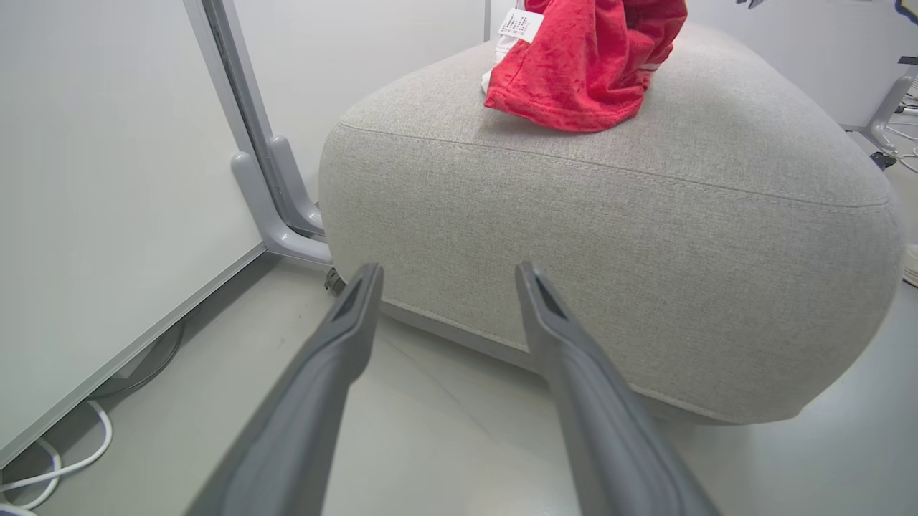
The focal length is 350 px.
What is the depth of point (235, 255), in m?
0.581
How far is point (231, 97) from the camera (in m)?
0.516
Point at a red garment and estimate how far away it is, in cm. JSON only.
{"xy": [569, 79], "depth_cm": 27.2}
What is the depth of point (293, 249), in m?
0.628
